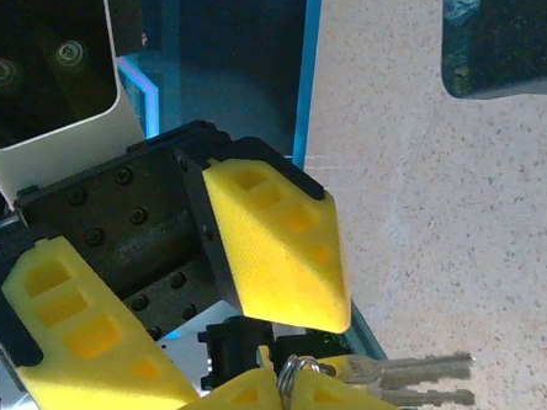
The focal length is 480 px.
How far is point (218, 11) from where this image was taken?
670mm

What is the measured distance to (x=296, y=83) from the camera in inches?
28.84

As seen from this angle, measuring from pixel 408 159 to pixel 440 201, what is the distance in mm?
58

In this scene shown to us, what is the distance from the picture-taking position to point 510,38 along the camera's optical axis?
0.159m

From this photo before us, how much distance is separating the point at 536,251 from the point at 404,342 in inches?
6.68

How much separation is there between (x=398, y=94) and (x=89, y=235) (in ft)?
1.002

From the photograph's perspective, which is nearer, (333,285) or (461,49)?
(333,285)

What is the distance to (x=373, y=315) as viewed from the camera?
1.472 ft

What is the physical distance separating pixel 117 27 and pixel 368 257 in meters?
0.358

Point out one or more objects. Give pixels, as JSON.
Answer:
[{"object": "split ring", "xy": [299, 366]}]

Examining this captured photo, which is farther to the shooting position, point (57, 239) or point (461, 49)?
point (461, 49)

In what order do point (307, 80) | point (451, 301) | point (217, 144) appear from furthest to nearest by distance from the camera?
point (307, 80) → point (451, 301) → point (217, 144)

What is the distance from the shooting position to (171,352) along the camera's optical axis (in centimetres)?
47.8

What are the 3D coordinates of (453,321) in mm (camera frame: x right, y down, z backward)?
(121, 79, -319)

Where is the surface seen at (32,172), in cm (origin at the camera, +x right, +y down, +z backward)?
(-7.5, -1.0, -15.2)

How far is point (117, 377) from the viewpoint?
10.1 centimetres

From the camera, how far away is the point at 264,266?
14.4 centimetres

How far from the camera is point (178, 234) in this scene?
0.577ft
